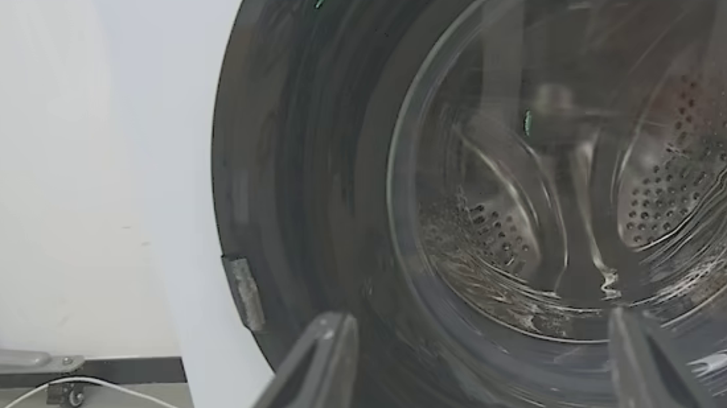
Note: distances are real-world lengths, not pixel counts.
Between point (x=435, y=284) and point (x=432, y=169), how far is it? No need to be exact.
8 cm
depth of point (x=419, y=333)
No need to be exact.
44 cm
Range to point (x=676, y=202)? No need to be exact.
43 cm
